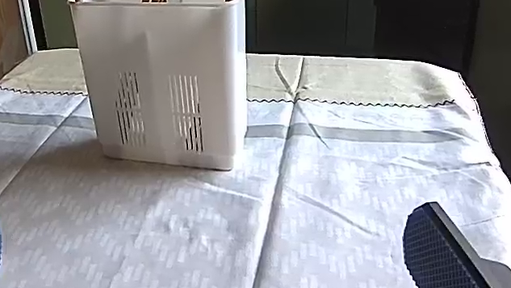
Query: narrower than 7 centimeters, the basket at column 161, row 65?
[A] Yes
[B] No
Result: B
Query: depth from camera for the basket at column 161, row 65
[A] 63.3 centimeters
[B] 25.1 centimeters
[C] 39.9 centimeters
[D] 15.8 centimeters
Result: C
